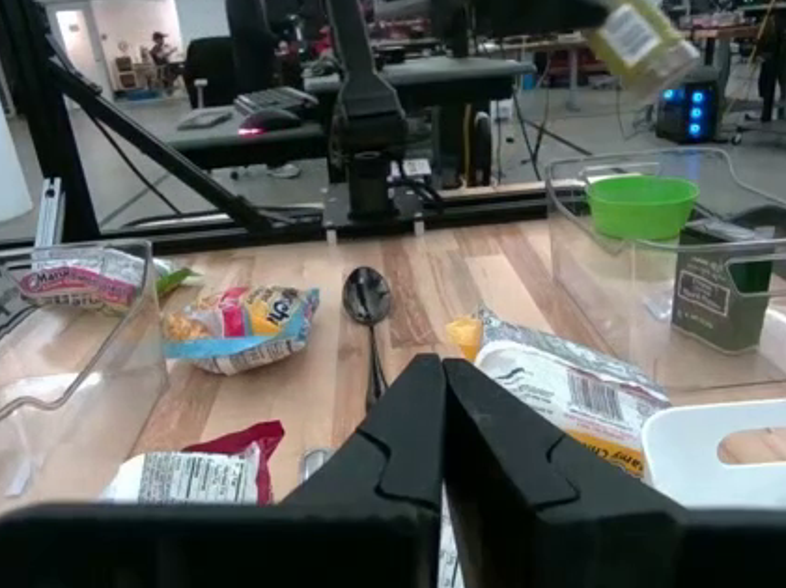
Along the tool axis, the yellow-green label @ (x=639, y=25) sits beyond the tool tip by 32.3 centimetres.
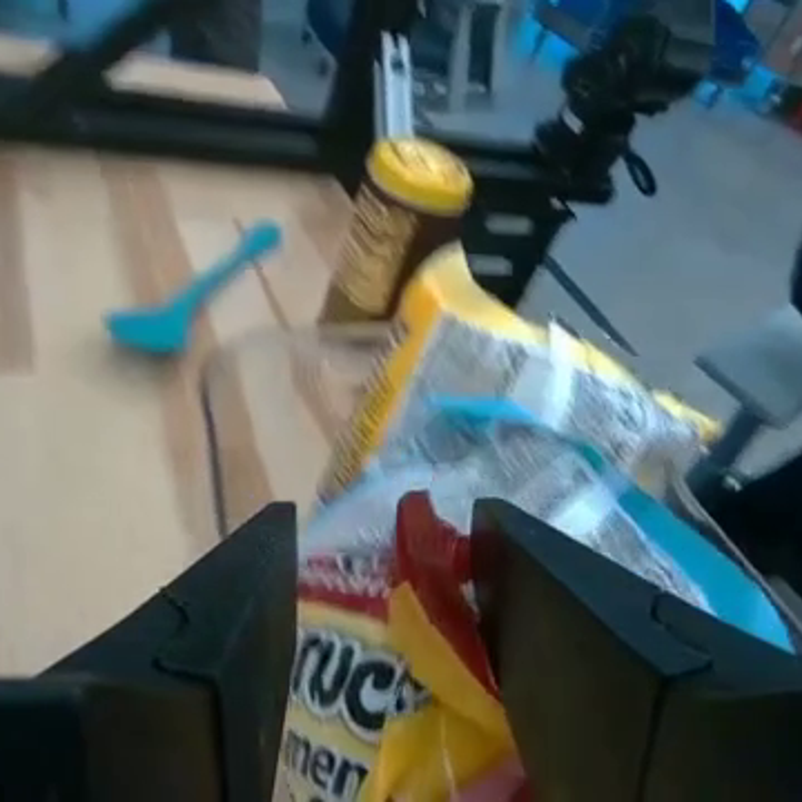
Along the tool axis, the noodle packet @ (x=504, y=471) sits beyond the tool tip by 4.9 centimetres.
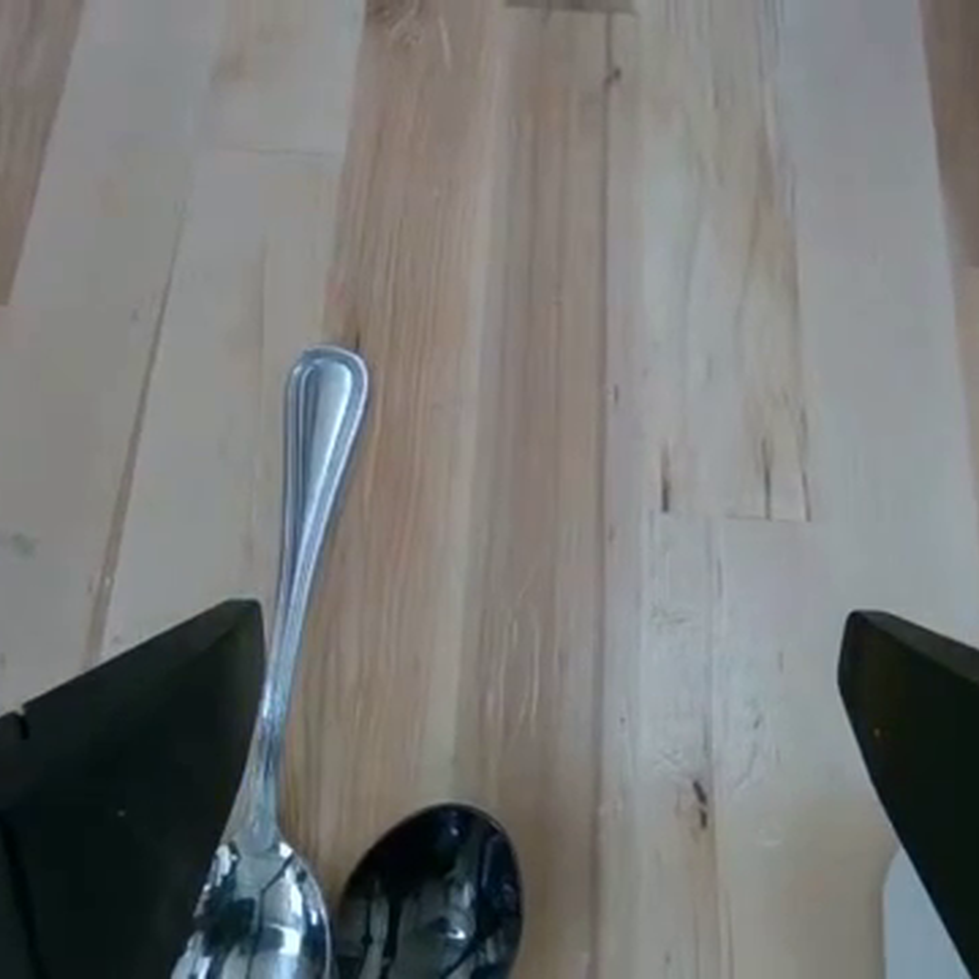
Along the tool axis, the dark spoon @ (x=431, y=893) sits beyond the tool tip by 4.4 centimetres.
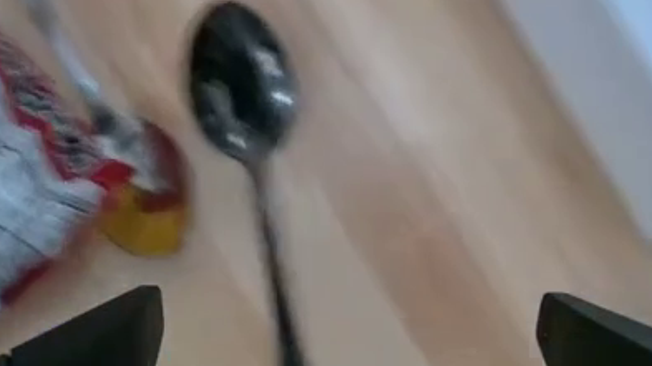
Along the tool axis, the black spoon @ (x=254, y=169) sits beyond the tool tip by 10.2 centimetres.
